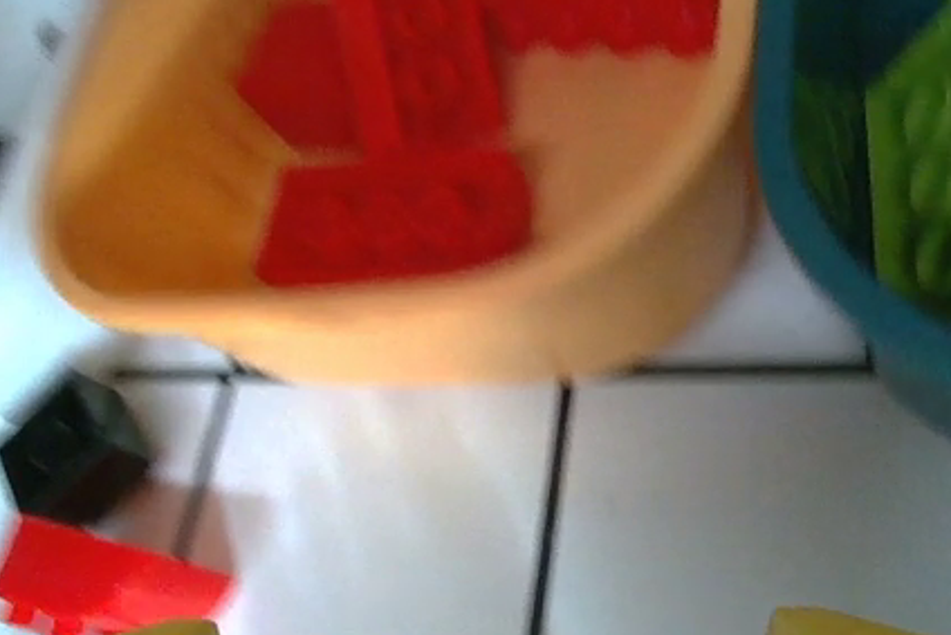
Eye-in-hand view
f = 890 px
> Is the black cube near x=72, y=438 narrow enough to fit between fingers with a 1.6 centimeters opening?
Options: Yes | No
No
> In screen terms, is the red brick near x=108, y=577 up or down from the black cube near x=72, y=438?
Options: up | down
down
